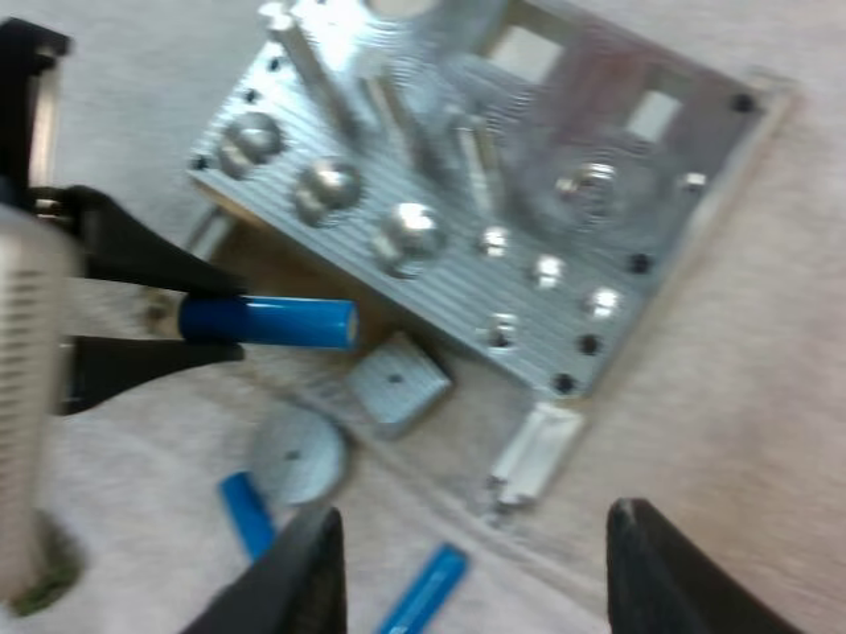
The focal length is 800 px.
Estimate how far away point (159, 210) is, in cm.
49.4
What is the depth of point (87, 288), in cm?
48.6
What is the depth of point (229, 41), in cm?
51.8
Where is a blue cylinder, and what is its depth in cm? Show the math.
Location: (233, 320)
Endpoints: (179, 317), (357, 325)
Size in pixels = √((357 - 179)² + (325 - 317)²) = 178 px
Real size ≈ 6.5 cm
Depth = focal length · real size / size in pixels = 800 · 6.5 / 178 = 29.2 cm
